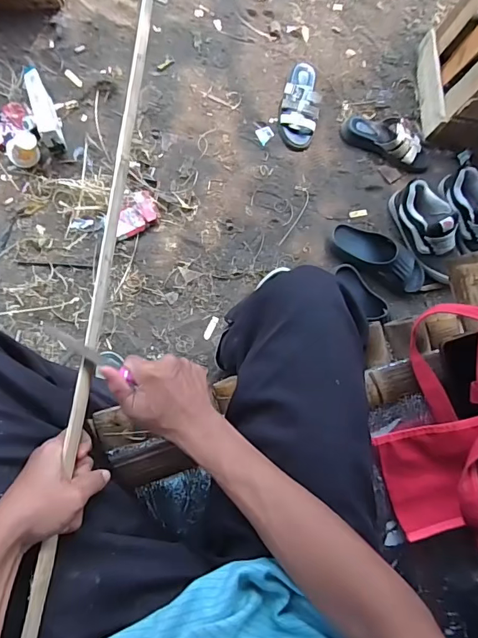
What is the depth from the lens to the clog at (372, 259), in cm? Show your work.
Edges: (333, 231), (424, 283)
Real span across the view ≈ 26.5 cm
Span in pixels = √((424 - 333)² + (283 - 231)²) = 105 px
Focal length ≈ 440 px
Distance = focal length · real span / span in pixels = 440 · 26.5 / 105 = 111.0 cm
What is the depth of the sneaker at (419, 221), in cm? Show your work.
Edges: (396, 192), (453, 249)
Real span across the view ≈ 21.0 cm
Span in pixels = √((453 - 396)² + (249 - 192)²) = 81 px
Distance = focal length · real span / span in pixels = 440 · 21.0 / 81 = 114.1 cm
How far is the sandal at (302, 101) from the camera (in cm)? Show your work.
Edges: (308, 63), (291, 149)
Real span across the view ≈ 23.4 cm
Span in pixels = √((308 - 291)² + (149 - 63)²) = 88 px
Distance = focal length · real span / span in pixels = 440 · 23.4 / 88 = 117.0 cm
